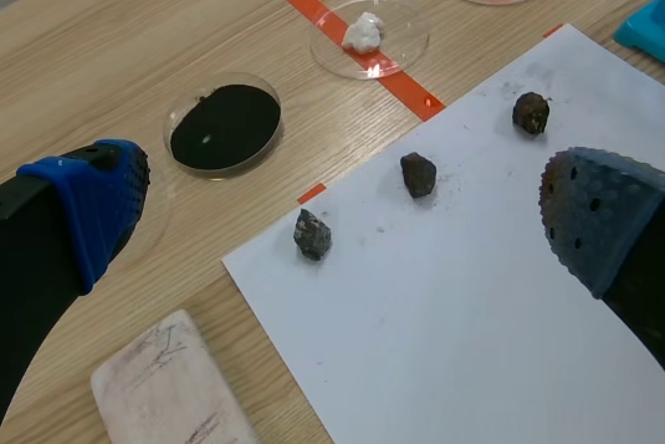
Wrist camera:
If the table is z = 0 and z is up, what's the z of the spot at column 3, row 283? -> Around 8.3 inches.
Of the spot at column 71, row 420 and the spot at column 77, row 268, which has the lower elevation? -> The spot at column 71, row 420.
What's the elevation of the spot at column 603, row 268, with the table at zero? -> Around 7.1 inches.
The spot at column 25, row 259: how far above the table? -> Around 8.2 inches.
